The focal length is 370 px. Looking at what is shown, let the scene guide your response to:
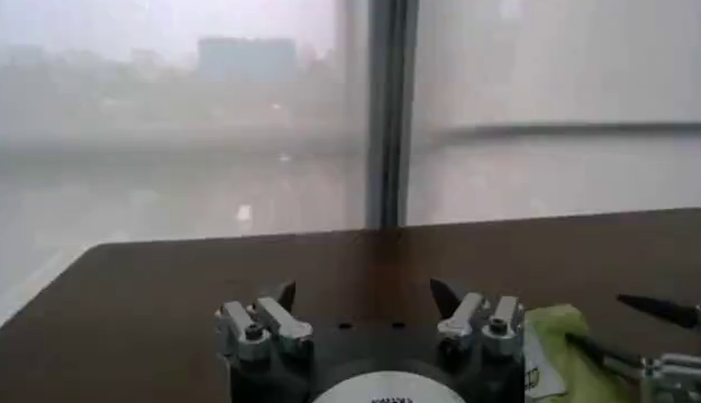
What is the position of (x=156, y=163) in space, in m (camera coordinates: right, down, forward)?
(-0.388, -0.077, 0.735)

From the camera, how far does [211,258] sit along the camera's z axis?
1.854 ft

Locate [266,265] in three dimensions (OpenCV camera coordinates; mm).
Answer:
(-124, 94, 546)

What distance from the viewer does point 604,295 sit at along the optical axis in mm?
463

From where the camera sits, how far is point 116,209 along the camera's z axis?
0.748 m

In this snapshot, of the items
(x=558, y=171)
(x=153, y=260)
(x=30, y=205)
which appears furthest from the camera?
(x=558, y=171)

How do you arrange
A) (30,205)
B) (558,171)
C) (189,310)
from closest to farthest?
(189,310)
(30,205)
(558,171)

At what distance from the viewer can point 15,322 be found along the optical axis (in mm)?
426

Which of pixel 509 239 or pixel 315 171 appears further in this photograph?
pixel 315 171

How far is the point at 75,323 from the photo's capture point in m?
0.423

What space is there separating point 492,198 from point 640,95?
40.8 cm

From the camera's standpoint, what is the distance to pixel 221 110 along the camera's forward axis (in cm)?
72.8

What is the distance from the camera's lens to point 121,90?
2.230ft

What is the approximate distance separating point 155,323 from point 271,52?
519mm

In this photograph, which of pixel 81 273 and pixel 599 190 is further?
pixel 599 190

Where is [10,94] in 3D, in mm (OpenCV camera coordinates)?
(-606, -190, 651)

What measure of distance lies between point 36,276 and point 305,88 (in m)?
0.676

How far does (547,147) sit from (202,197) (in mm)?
802

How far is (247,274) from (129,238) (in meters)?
0.398

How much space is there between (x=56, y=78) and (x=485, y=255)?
0.799 m

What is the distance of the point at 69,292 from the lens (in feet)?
1.588

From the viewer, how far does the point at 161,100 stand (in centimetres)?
69.9

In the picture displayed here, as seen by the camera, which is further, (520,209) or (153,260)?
(520,209)
